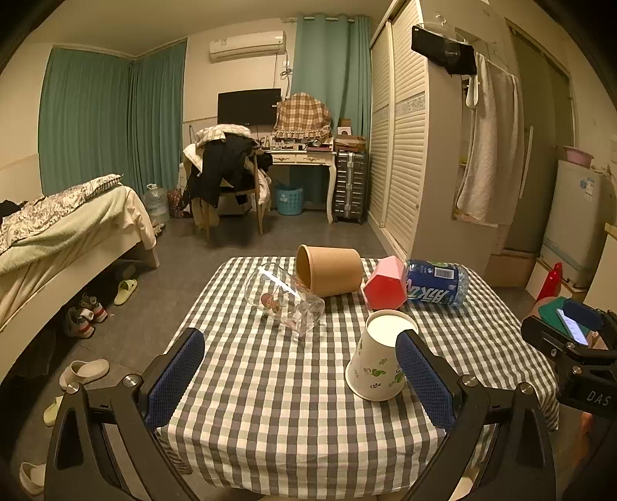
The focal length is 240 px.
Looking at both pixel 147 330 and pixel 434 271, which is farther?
pixel 147 330

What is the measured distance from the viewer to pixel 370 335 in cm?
20.1

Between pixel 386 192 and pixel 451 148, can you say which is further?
pixel 386 192

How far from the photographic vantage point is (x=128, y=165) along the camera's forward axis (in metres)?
2.58

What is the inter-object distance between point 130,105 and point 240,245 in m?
2.92

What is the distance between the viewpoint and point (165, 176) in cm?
270.0

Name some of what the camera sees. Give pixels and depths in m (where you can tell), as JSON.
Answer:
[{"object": "red faceted cup", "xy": [385, 283], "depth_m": 0.329}, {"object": "brown paper cup", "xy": [330, 273], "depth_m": 0.339}, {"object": "bed", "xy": [58, 239]}, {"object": "checked tablecloth", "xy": [270, 405], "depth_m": 0.211}, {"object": "clear glass", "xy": [283, 302]}, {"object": "blue bottle", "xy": [437, 283], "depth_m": 0.328}]

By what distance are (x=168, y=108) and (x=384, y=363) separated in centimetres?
350.6

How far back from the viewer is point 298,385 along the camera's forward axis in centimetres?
23.5

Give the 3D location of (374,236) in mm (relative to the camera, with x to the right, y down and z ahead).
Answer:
(657, -236, 2014)

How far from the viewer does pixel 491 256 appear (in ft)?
3.83

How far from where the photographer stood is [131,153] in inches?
99.63

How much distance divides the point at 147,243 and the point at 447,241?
5.925 ft

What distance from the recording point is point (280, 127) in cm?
215.0

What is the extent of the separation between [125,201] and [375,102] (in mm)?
2351

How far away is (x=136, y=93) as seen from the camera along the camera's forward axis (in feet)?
6.92

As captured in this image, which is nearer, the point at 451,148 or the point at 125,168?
the point at 451,148

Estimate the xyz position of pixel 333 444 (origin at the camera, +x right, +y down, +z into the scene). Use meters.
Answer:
(0.031, 0.166, 0.170)
